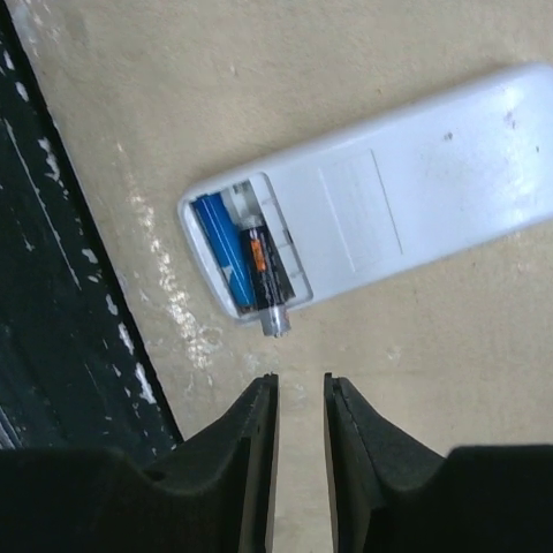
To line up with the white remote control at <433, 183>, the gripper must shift right.
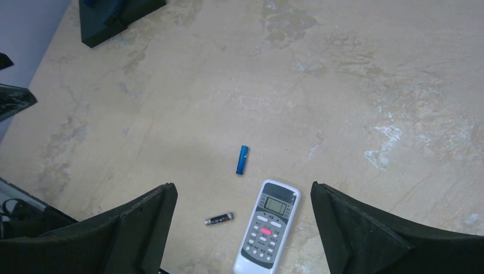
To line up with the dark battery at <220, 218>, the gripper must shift left.
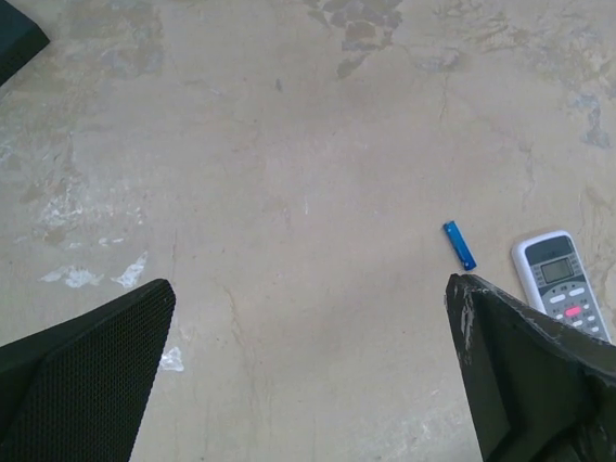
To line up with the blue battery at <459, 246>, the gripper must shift right.
